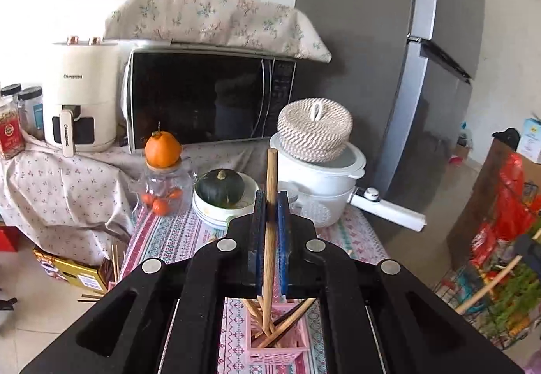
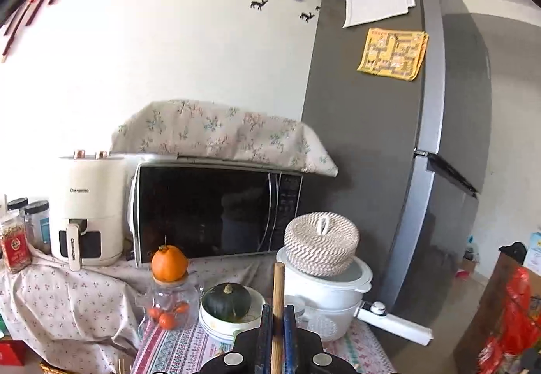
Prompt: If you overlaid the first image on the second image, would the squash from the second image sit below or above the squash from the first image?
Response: below

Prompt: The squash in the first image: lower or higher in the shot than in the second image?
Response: higher

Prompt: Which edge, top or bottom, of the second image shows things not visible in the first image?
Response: top

